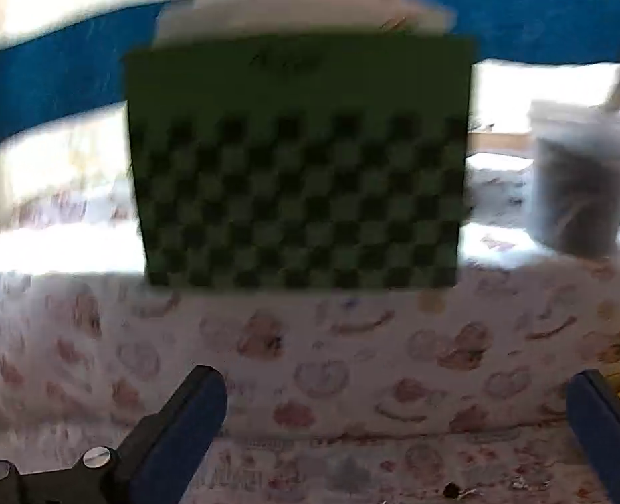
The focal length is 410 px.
Q1. At what distance from the camera does the point at <335, 378> appear (centimeters)? Roughly is fine. Reply in plain English.
A1. I'd estimate 27 centimeters.

Q2. Which object has the greater depth, the point at <156, 245> or the point at <287, 322>? Reply in plain English.
A2. The point at <287, 322>, by depth.

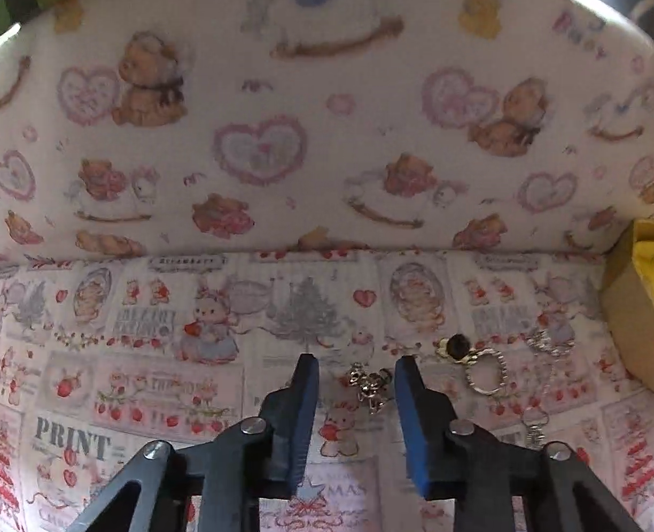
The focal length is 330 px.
Q3. At what distance from the camera does the point at <310, 499> appear (centimeters)? Roughly is fine. Reply in plain English.
A3. I'd estimate 10 centimeters.

Q4. Which object has the greater depth, the point at <101, 211> or the point at <402, 1>? Reply in plain English.
A4. The point at <101, 211>, by depth.

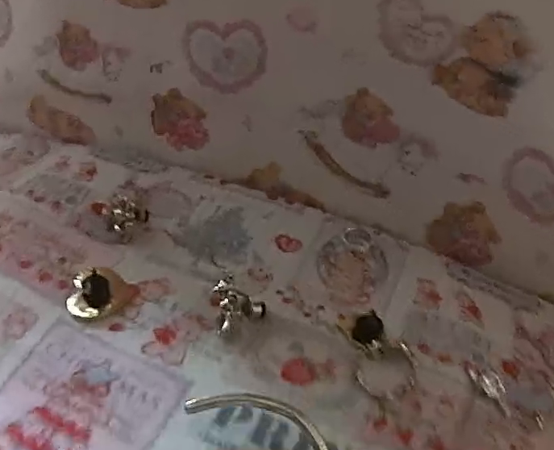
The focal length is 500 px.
Q5. At what distance from the camera does the point at <354, 106> appear (centimeters)? Roughly is fine. Reply in plain English.
A5. I'd estimate 18 centimeters.

